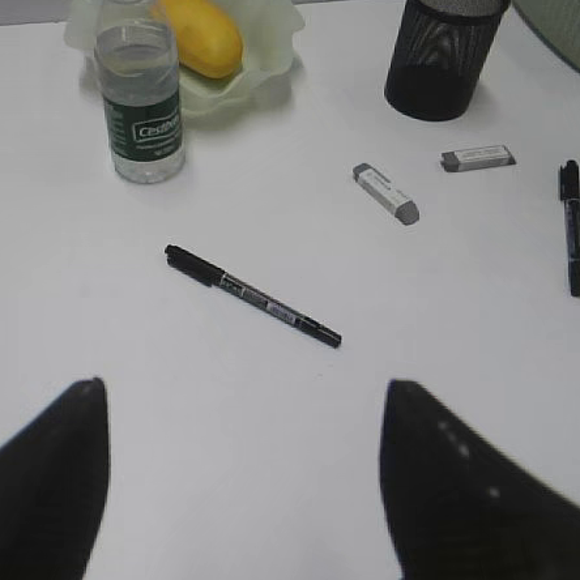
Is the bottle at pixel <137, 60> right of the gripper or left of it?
The bottle at pixel <137, 60>? left.
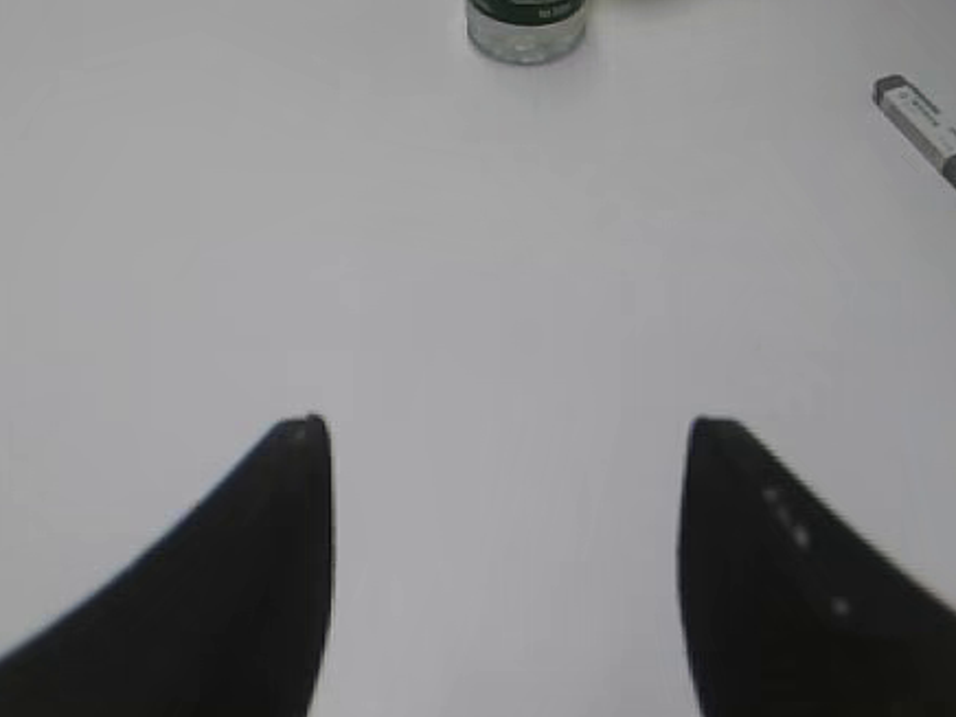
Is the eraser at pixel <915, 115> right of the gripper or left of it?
The eraser at pixel <915, 115>? right.
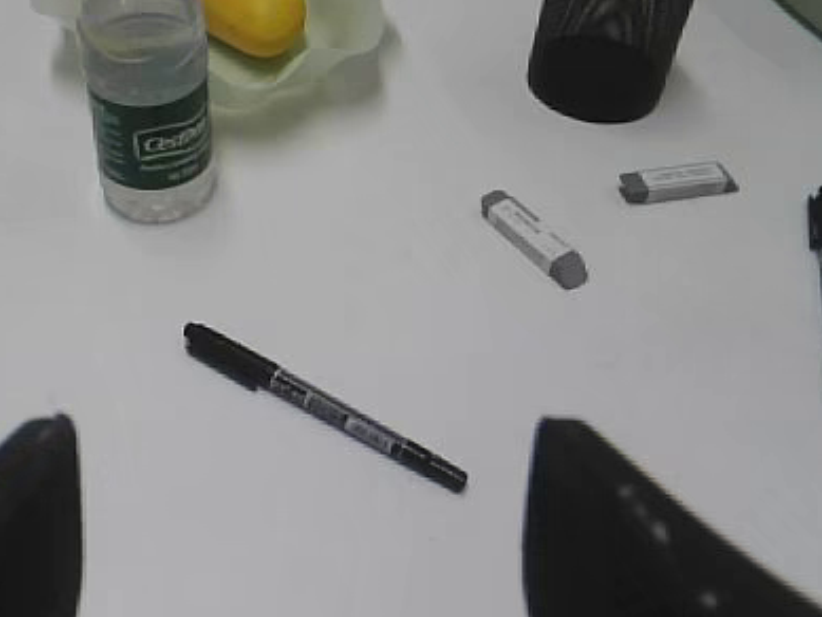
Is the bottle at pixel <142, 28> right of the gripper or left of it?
The bottle at pixel <142, 28>? left.
